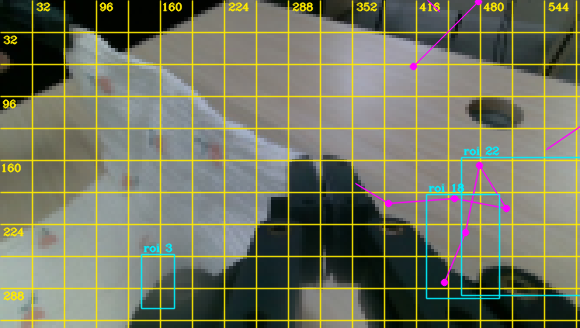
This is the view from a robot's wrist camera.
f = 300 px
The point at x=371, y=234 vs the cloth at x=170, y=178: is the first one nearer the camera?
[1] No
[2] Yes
2
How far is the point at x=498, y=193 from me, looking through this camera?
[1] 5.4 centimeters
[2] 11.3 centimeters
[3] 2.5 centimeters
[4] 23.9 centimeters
4
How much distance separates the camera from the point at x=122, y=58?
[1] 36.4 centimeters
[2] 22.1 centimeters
2
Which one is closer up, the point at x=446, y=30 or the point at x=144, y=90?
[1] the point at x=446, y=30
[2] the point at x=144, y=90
2
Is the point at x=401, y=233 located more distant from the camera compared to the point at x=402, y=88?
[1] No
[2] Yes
1
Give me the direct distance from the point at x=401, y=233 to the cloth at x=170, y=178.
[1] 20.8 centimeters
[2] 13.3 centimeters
1
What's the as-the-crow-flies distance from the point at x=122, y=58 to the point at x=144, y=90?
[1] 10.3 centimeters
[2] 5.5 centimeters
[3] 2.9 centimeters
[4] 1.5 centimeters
3
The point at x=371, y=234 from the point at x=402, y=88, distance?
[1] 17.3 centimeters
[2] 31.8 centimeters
2
